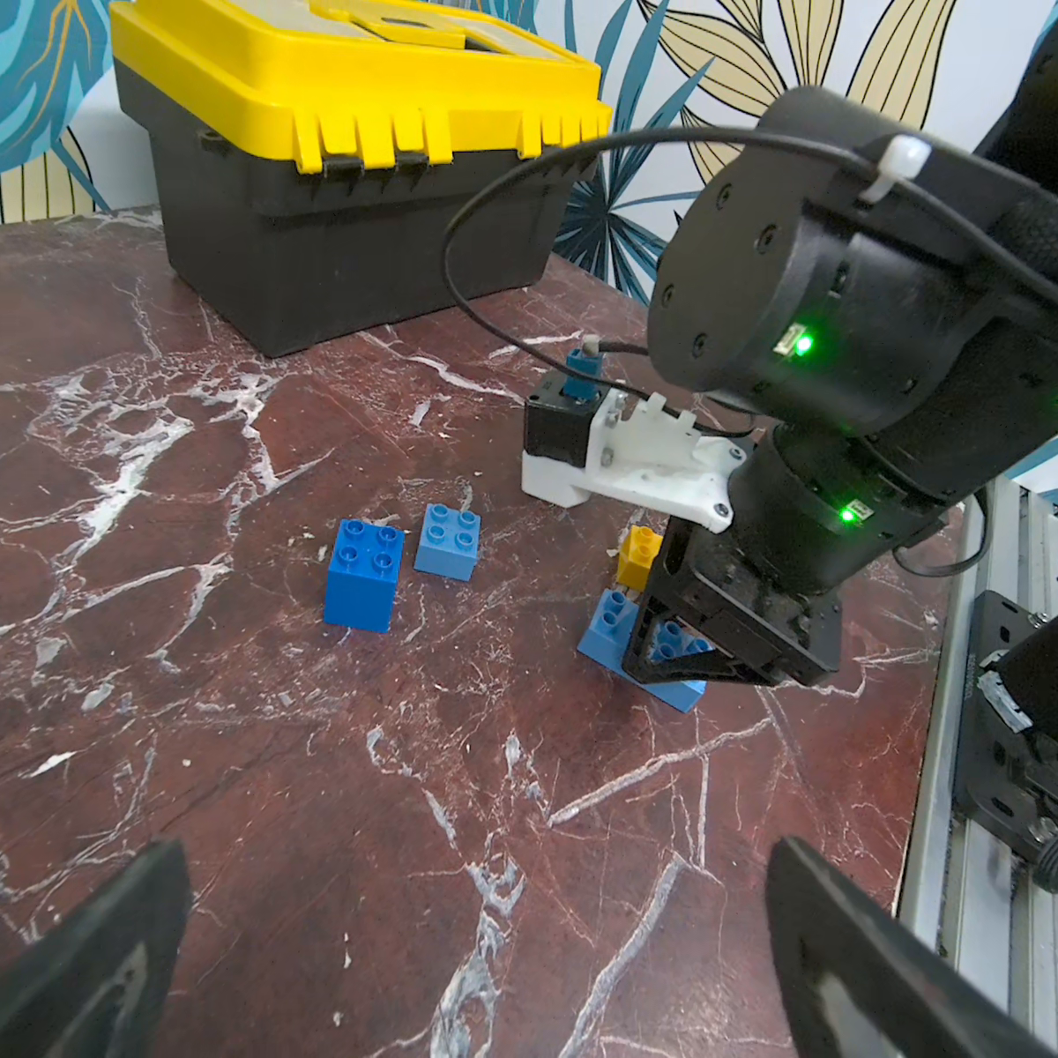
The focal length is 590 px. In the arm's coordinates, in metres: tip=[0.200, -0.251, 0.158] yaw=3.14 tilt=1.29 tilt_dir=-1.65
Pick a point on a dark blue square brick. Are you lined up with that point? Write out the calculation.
Dark blue square brick: at (361, 584)
Going straight down, the gripper lands at: (359, 1032)
Error right in the picture ≈ -0.023 m
Error up in the picture ≈ 0.151 m
Picture right, in the arm's axes = (cos(yaw), sin(yaw)) = (cos(3.14), sin(3.14)) = (-1.000, 0.002)
Picture up, in the arm's axes = (-sin(yaw), cos(yaw)) = (-0.002, -1.000)
Move = error right * picture right + error up * picture up = -0.023 * (-1.000, 0.002) + 0.151 * (-0.002, -1.000) = (0.023, -0.151) m
Goal = tip + move = (0.200, -0.251) + (0.023, -0.151) = (0.223, -0.402) m
Distance to move = sqrt(0.023^2 + (-0.151)^2) = 0.153 m
Lined up (within 0.02 m)? 0.153 >= 0.02, so no
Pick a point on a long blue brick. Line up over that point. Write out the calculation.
Long blue brick: at (607, 627)
Going straight down, the gripper lands at: (359, 1032)
Error right in the picture ≈ 0.108 m
Error up in the picture ≈ 0.160 m
Picture right, in the arm's axes = (cos(yaw), sin(yaw)) = (cos(3.14), sin(3.14)) = (-1.000, 0.002)
Picture up, in the arm's axes = (-sin(yaw), cos(yaw)) = (-0.002, -1.000)
Move = error right * picture right + error up * picture up = 0.108 * (-1.000, 0.002) + 0.160 * (-0.002, -1.000) = (-0.108, -0.160) m
Goal = tip + move = (0.200, -0.251) + (-0.108, -0.160) = (0.092, -0.411) m
Distance to move = sqrt((-0.108)^2 + (-0.160)^2) = 0.193 m
Lined up to begin with (within 0.02 m)? 0.193 >= 0.02, so no
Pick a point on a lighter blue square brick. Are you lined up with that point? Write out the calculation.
Lighter blue square brick: at (449, 539)
Going straight down, the gripper lands at: (359, 1032)
Error right in the picture ≈ 0.020 m
Error up in the picture ≈ 0.199 m
Picture right, in the arm's axes = (cos(yaw), sin(yaw)) = (cos(3.14), sin(3.14)) = (-1.000, 0.002)
Picture up, in the arm's axes = (-sin(yaw), cos(yaw)) = (-0.002, -1.000)
Move = error right * picture right + error up * picture up = 0.020 * (-1.000, 0.002) + 0.199 * (-0.002, -1.000) = (-0.020, -0.199) m
Goal = tip + move = (0.200, -0.251) + (-0.020, -0.199) = (0.180, -0.450) m
Distance to move = sqrt((-0.020)^2 + (-0.199)^2) = 0.200 m
Lined up (within 0.02 m)? 0.200 >= 0.02, so no
